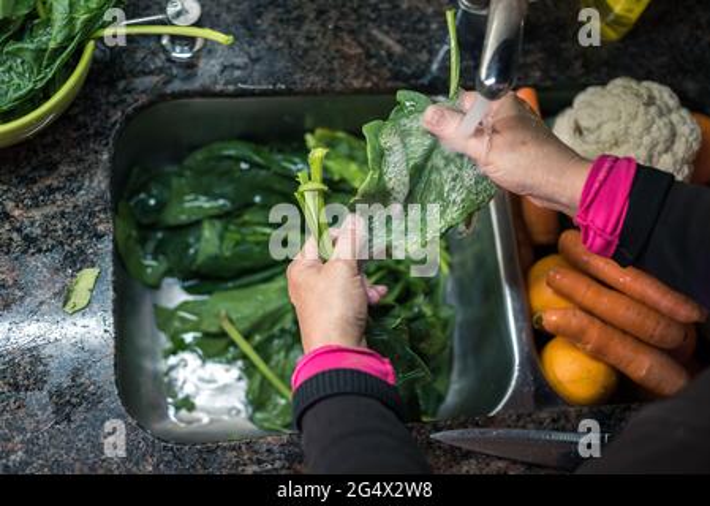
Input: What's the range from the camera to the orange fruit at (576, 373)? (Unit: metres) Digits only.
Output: 1.25
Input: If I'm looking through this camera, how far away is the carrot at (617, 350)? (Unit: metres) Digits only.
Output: 1.26
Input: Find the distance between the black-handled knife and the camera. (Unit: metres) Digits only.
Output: 1.17
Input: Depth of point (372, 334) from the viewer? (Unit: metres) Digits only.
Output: 1.18
